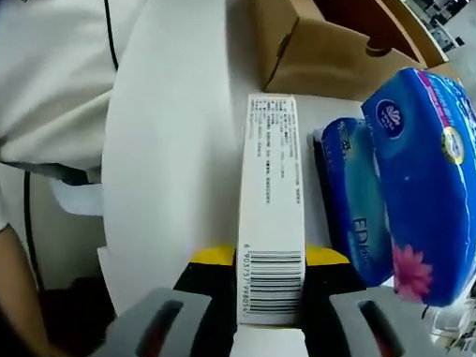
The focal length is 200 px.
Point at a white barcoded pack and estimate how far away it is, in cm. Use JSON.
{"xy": [270, 256], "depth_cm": 8.0}
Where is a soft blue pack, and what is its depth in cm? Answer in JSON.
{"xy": [430, 143], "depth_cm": 7.1}
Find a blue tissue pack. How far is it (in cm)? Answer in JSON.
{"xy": [355, 208], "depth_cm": 13.1}
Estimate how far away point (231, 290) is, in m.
0.067
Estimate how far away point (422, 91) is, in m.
0.073
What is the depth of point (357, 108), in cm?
21.9
